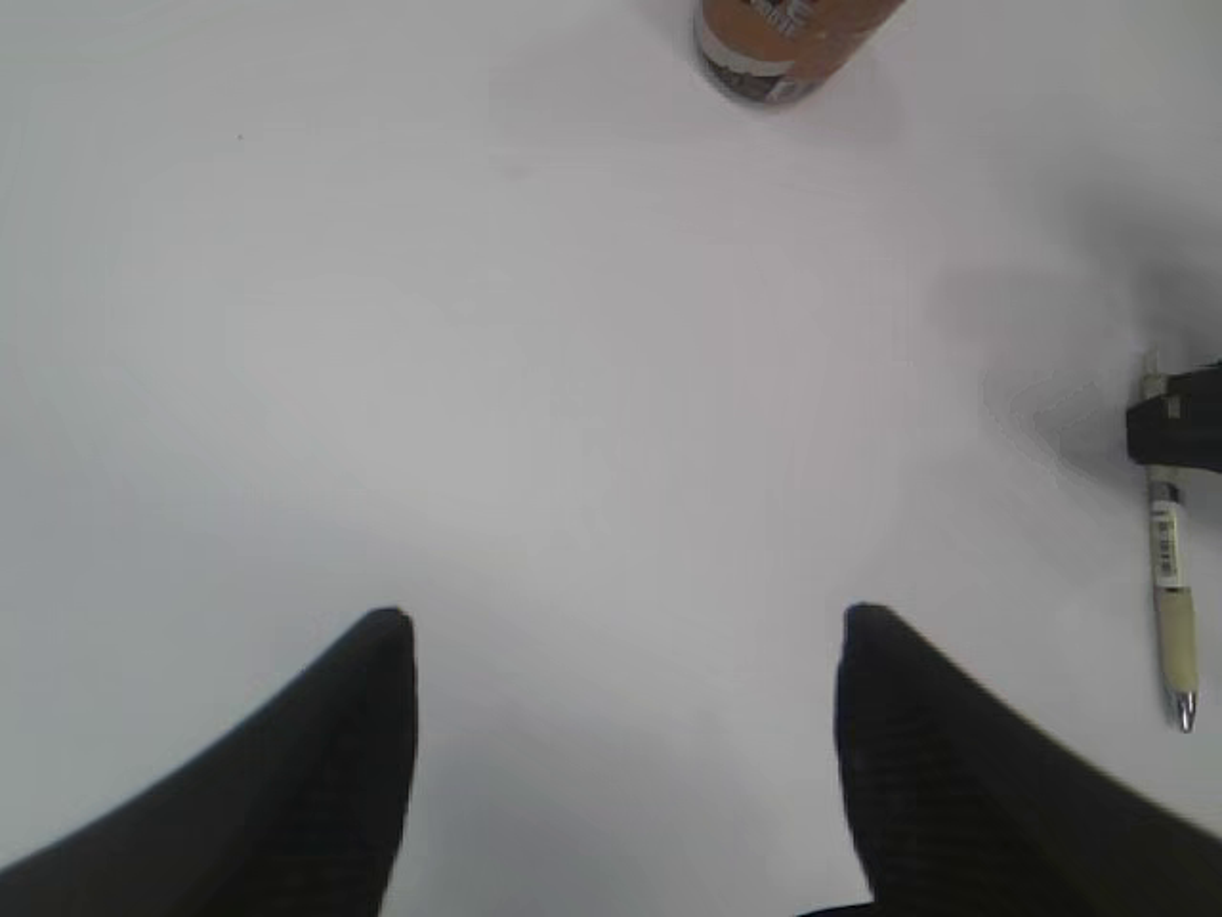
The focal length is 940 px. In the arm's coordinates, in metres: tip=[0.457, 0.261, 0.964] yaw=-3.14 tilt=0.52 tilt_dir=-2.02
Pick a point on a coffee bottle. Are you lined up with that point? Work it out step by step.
Coffee bottle: pixel (785, 48)
Where the gripper would land: (477, 581)
Gap right in the picture ~ 0.089 m
Gap up in the picture ~ 0.171 m
Picture right, in the arm's axes = (cos(yaw), sin(yaw)) = (cos(-3.14), sin(-3.14)) = (-1.000, -0.002)
Picture up, in the arm's axes = (-sin(yaw), cos(yaw)) = (0.002, -1.000)
Move = gap right * picture right + gap up * picture up = 0.089 * (-1.000, -0.002) + 0.171 * (0.002, -1.000) = (-0.089, -0.171) m
Goal = tip + move = (0.457, 0.261) + (-0.089, -0.171) = (0.368, 0.090) m
Length of the move = sqrt((-0.089)**2 + (-0.171)**2) = 0.193 m
Lined up (within 0.02 m)? 0.193 >= 0.02, so no
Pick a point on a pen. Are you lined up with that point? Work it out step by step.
Pen: pixel (1169, 614)
Where the gripper would land: (477, 581)
Gap right in the picture ~ 0.257 m
Gap up in the picture ~ -0.012 m
Picture right, in the arm's axes = (cos(yaw), sin(yaw)) = (cos(-3.14), sin(-3.14)) = (-1.000, -0.002)
Picture up, in the arm's axes = (-sin(yaw), cos(yaw)) = (0.002, -1.000)
Move = gap right * picture right + gap up * picture up = 0.257 * (-1.000, -0.002) + (-0.012) * (0.002, -1.000) = (-0.257, 0.011) m
Goal = tip + move = (0.457, 0.261) + (-0.257, 0.011) = (0.200, 0.272) m
Length of the move = sqrt((-0.257)**2 + 0.011**2) = 0.257 m
Lined up (within 0.02 m)? 0.257 >= 0.02, so no
